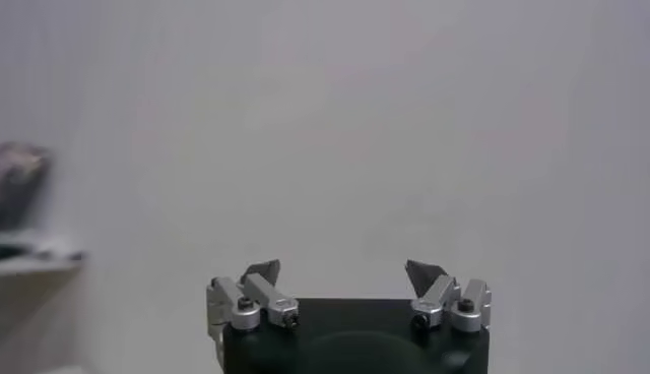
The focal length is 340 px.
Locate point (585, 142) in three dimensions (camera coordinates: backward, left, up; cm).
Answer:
(-36.1, -27.7, 5.2)

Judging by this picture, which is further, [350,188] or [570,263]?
[350,188]

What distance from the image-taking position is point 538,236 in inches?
14.41

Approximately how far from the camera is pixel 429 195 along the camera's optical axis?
17.21 inches

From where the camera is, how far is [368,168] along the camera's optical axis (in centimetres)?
47.6

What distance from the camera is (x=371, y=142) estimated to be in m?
0.477

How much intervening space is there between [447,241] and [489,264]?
5.3 cm

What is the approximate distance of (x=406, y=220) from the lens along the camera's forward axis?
0.447 m

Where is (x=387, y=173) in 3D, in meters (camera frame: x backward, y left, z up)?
(-0.467, -0.081, 0.024)

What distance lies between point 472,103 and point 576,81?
0.108 meters

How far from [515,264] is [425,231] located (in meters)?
0.108

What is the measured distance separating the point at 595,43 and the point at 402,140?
235 mm

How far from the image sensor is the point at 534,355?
1.148 ft

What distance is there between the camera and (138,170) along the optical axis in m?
0.565

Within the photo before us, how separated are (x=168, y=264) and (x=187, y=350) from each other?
141 millimetres

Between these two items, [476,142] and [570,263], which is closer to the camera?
[570,263]

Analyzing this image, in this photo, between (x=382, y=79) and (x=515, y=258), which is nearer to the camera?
(x=515, y=258)

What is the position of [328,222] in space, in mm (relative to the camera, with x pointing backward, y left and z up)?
(-484, 0, -44)

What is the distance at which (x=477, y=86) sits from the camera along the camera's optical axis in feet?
1.395

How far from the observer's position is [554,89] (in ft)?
1.247

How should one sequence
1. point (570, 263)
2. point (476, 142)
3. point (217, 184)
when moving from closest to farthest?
point (570, 263) < point (476, 142) < point (217, 184)

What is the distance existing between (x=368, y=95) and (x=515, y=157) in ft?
0.687

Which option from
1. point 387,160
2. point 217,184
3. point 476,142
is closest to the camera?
point 476,142
